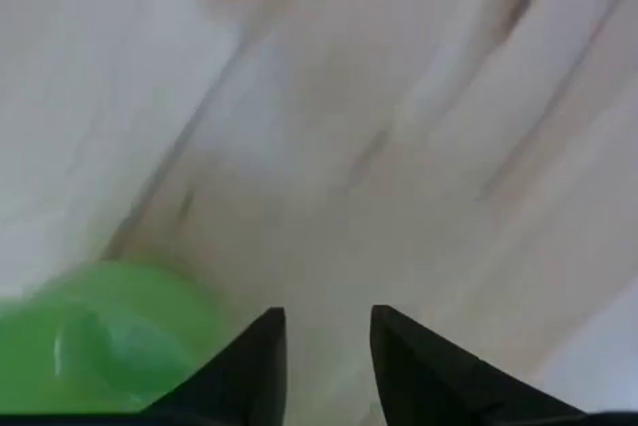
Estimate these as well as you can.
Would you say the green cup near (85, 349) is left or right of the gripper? Left
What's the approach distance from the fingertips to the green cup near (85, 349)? Approx. 1.0 cm
